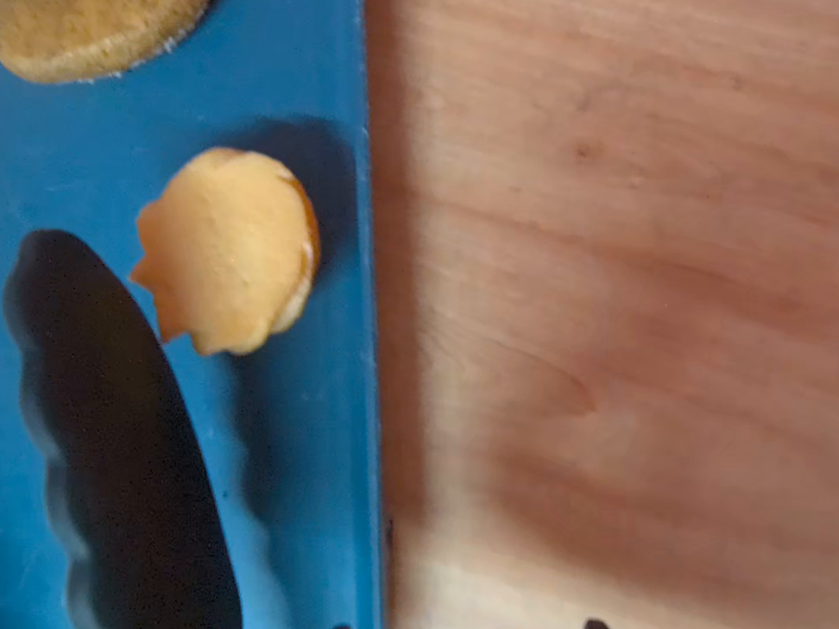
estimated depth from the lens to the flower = 12.2 centimetres
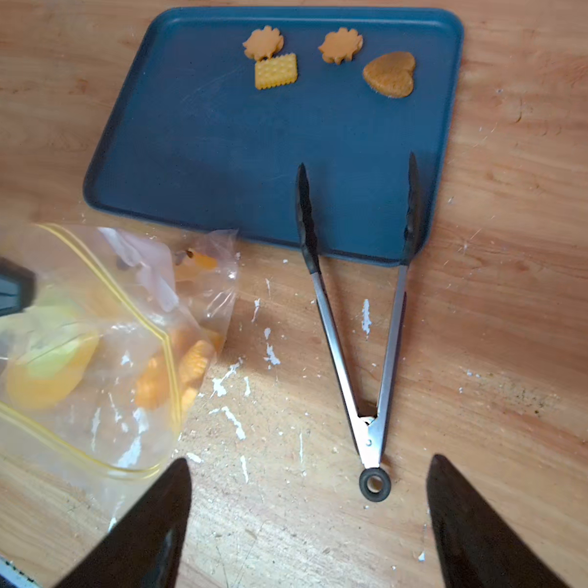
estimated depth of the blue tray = 35.9 centimetres
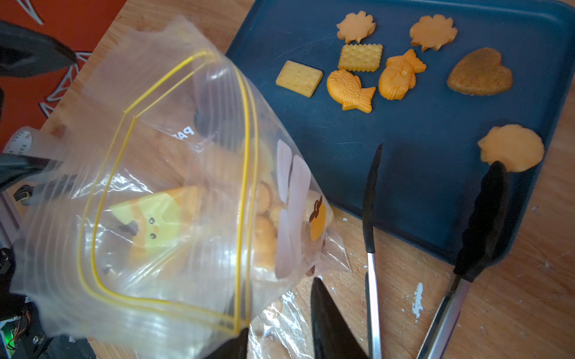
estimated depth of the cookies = 24.7 centimetres
